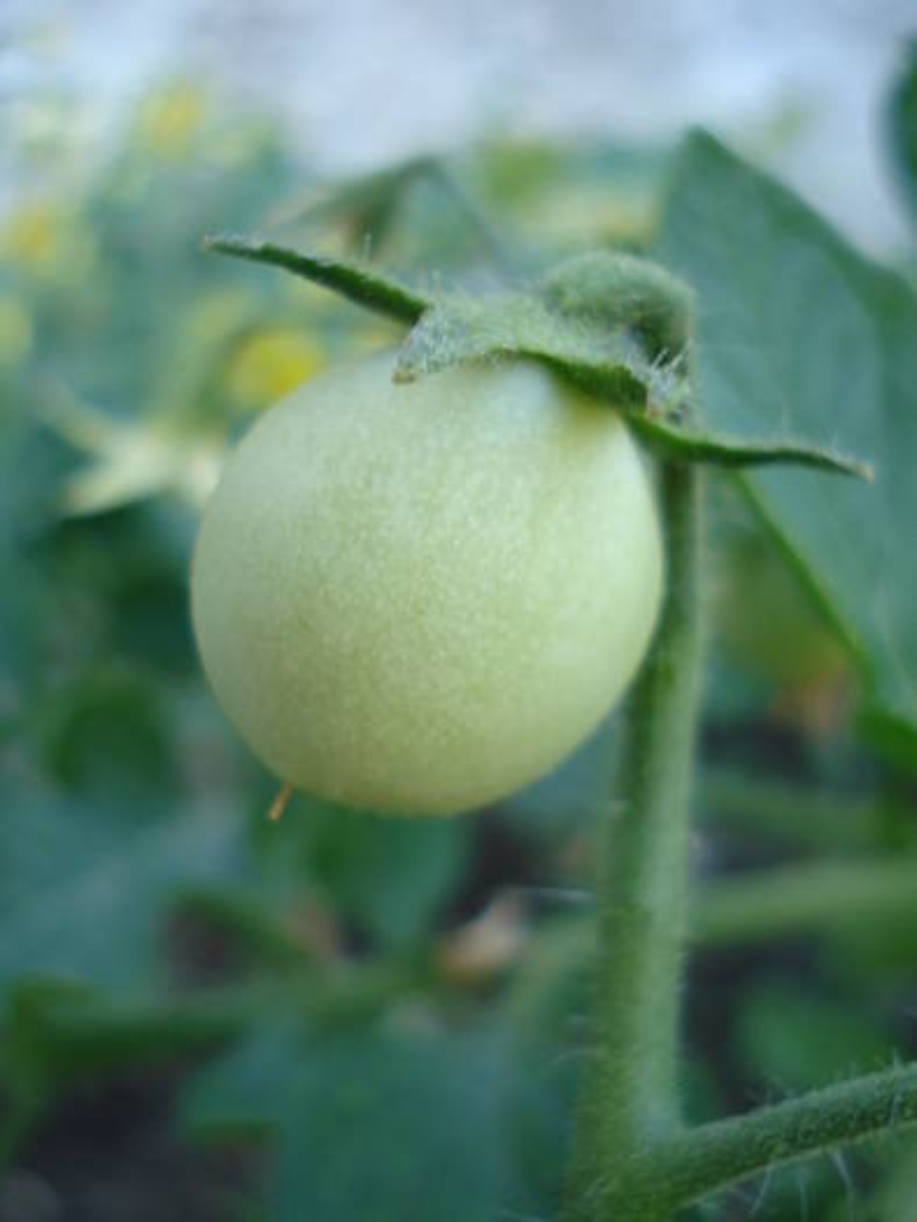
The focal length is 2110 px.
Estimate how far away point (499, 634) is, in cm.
10.4
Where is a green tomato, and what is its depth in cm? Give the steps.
Location: (424, 583)
Edges: (224, 708), (638, 457)
Size in pixels = √((638 - 224)² + (708 - 457)²) = 484 px
Physical size ≈ 2.4 cm
Distance from the camera = focal length · physical size / size in pixels = 2110 · 2.4 / 484 = 10.5 cm
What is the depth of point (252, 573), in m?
0.105
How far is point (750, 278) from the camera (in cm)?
13.3
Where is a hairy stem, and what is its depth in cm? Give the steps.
Location: (643, 883)
Edges: (608, 1211), (692, 471)
Size in pixels = √((692 - 608)² + (1211 - 471)²) = 745 px
Physical size ≈ 4.0 cm
Distance from the camera = focal length · physical size / size in pixels = 2110 · 4.0 / 745 = 11.3 cm
